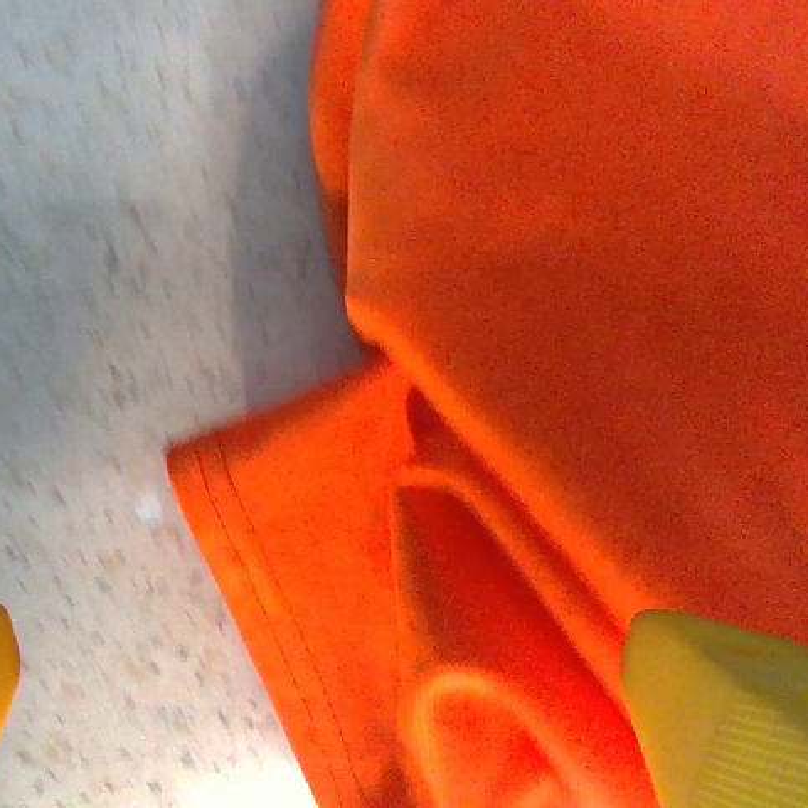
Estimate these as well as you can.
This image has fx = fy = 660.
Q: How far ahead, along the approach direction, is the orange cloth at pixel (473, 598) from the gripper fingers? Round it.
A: 4 centimeters.
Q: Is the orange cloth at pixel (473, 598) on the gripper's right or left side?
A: Right.
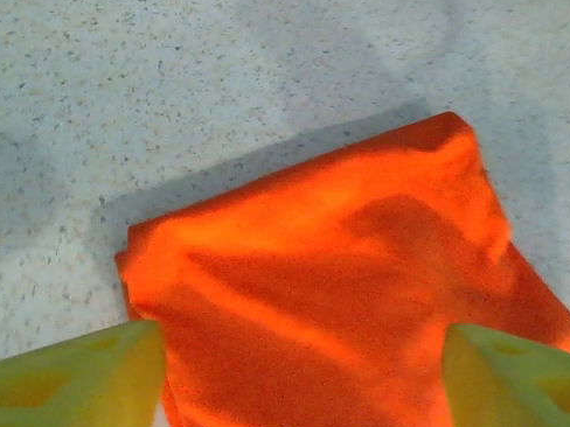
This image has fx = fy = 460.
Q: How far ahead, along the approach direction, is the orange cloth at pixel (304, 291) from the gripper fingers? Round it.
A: 13 centimeters.
